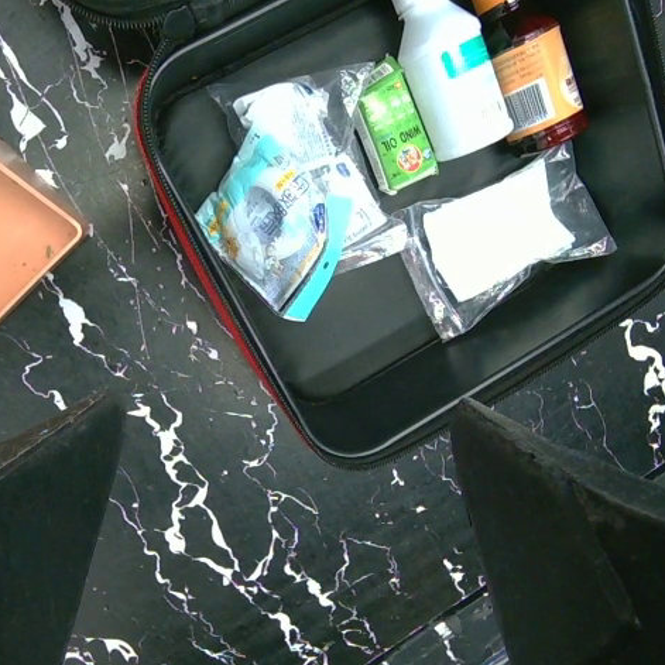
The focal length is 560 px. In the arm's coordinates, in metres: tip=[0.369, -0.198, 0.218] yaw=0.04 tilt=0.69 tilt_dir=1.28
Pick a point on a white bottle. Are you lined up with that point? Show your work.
White bottle: at (444, 55)
Going straight down, the gripper lands at: (208, 298)
Gap right in the picture: about 0.124 m
Gap up in the picture: about 0.129 m
Picture right, in the arm's axes = (cos(yaw), sin(yaw)) = (cos(0.04), sin(0.04)) = (0.999, 0.040)
Picture up, in the arm's axes = (-sin(yaw), cos(yaw)) = (-0.040, 0.999)
Move = gap right * picture right + gap up * picture up = 0.124 * (0.999, 0.040) + 0.129 * (-0.040, 0.999) = (0.119, 0.134) m
Target = tip + move = (0.369, -0.198) + (0.119, 0.134) = (0.488, -0.064) m
Length of the move = sqrt(0.119^2 + 0.134^2) = 0.179 m
Lined up (within 0.02 m)? 0.179 >= 0.02, so no
